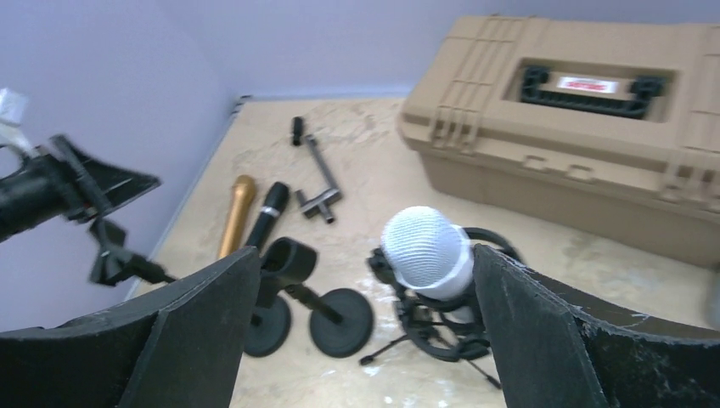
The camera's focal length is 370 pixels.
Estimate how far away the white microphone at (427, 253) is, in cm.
22.8
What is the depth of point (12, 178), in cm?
39.2
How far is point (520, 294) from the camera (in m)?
0.10
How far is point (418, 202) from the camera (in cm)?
67.1
